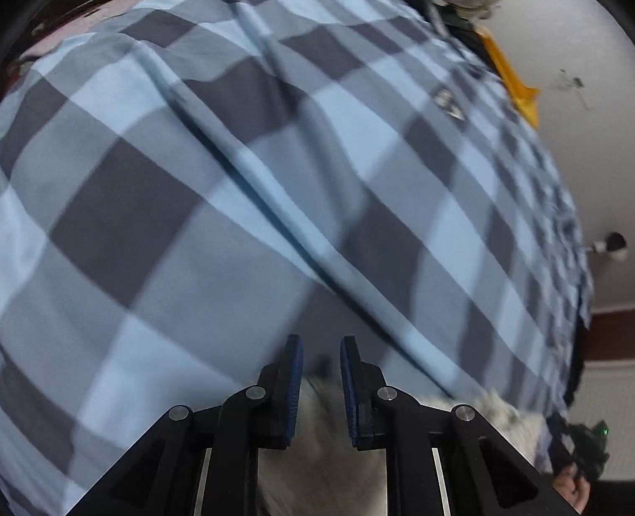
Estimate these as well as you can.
true distance pixel (258, 116) to pixel (232, 335)	5.8 inches
the checked bedsheet at (234, 174) depth estimate	5.8 inches
point-to-point distance pixel (142, 410)–pixel (252, 163)	6.3 inches
